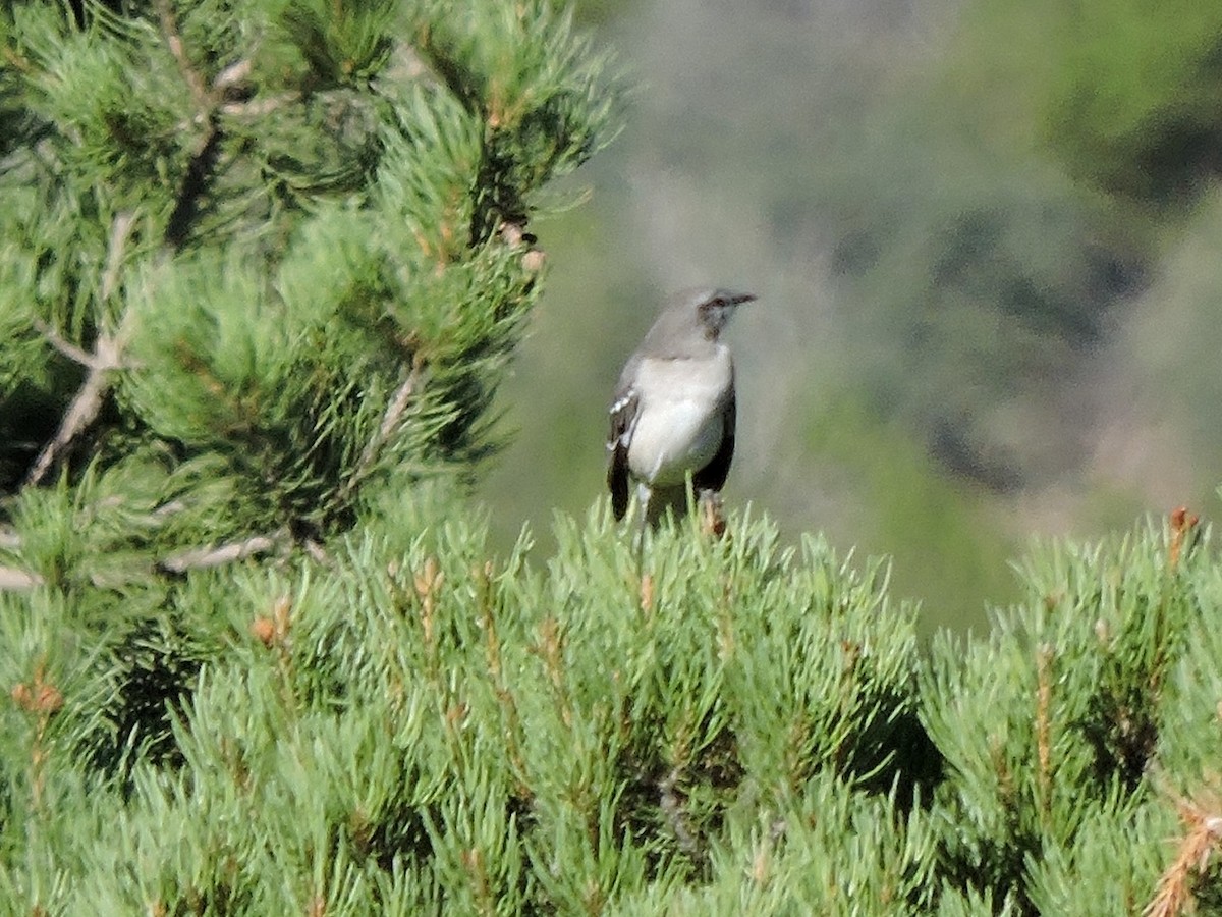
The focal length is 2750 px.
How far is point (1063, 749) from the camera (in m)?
0.745
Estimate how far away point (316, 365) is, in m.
0.866
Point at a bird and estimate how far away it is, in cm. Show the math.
Position in the image: (676, 408)
Opposite edges: (642, 527), (708, 287)
Size in the image = √((708 − 642)² + (527 − 287)²) = 249 px
True size ≈ 12.5 cm
Distance from the camera = focal length × true size / size in the image = 2750 × 12.5 / 249 = 138.1 cm
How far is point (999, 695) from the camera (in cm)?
75.1
